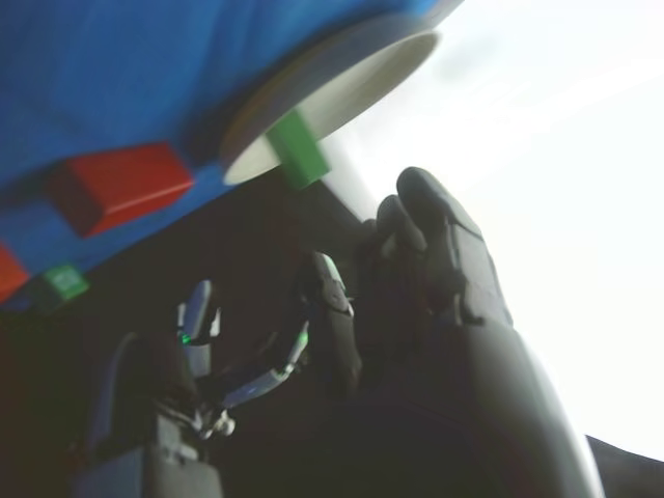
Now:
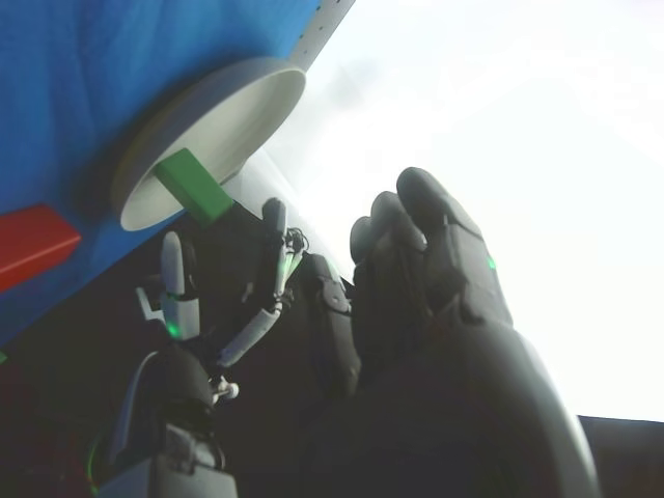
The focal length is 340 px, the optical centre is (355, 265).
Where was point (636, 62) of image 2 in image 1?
out of view
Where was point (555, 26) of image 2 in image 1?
out of view
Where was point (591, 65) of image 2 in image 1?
out of view
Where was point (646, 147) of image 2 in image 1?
out of view
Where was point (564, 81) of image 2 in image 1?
out of view
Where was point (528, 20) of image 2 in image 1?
out of view
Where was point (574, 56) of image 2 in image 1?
out of view
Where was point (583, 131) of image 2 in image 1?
out of view
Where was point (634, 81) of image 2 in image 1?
out of view
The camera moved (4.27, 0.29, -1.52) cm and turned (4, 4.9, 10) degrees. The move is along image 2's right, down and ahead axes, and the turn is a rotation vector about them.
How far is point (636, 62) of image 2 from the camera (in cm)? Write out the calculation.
Same point in image 1: out of view, so can't triangulate
Depth ~ 30.0 cm
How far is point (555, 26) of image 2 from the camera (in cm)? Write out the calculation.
Same point in image 1: out of view, so can't triangulate
Depth ~ 30.9 cm
